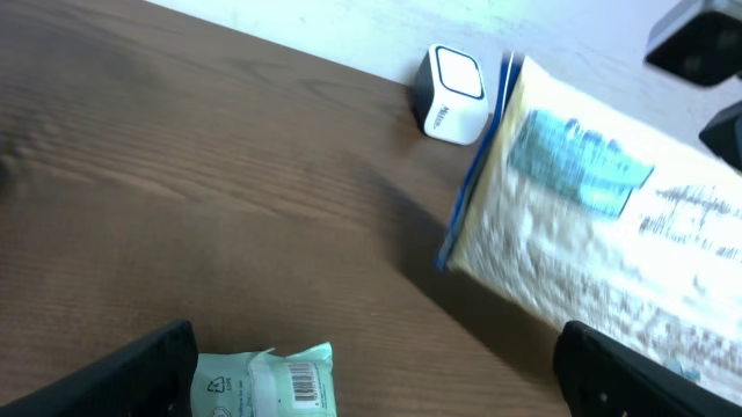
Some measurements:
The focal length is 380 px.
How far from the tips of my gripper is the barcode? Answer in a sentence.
The gap between the jaw tips and the barcode is about 0.131 m.
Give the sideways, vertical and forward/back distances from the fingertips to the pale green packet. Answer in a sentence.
Using the gripper's own axes, the move from the fingertips to the pale green packet is 0.060 m to the left, 0.091 m down and 0.061 m forward.
